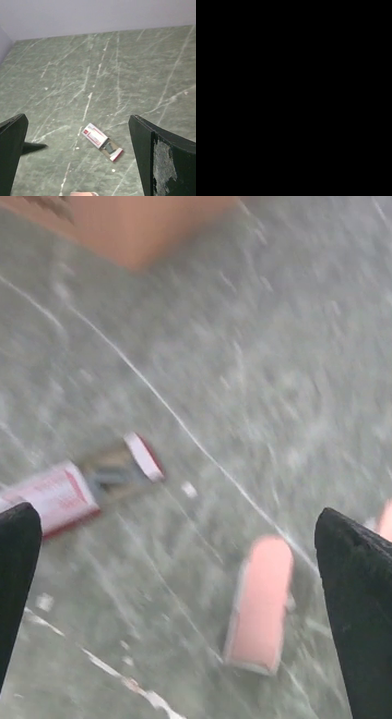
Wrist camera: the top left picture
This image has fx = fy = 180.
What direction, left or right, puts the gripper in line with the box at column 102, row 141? Right.
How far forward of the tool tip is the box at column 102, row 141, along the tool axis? Approx. 12.1 cm.
